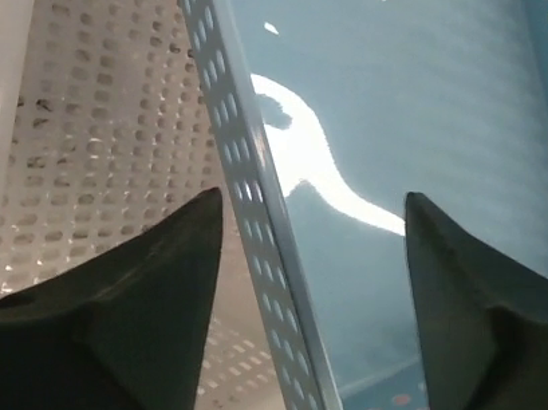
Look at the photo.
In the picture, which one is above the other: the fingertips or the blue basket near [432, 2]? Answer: the blue basket near [432, 2]
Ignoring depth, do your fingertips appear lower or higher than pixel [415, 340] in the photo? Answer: higher
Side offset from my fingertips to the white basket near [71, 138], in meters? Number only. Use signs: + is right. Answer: -0.136
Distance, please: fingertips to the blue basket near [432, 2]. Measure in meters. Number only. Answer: 0.154
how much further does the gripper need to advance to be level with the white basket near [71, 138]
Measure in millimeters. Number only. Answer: 98
